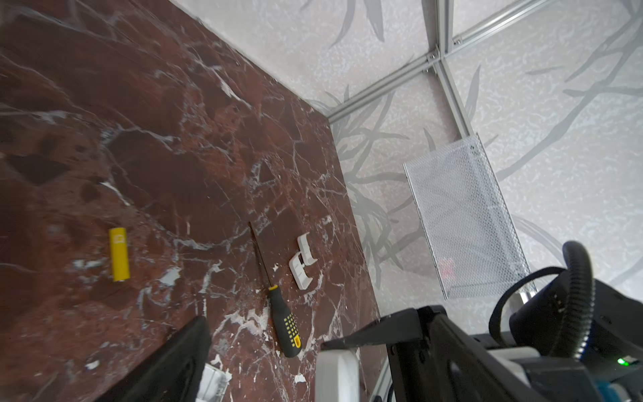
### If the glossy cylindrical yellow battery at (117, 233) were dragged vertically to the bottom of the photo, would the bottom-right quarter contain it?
no

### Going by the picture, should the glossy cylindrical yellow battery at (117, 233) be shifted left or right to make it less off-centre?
right

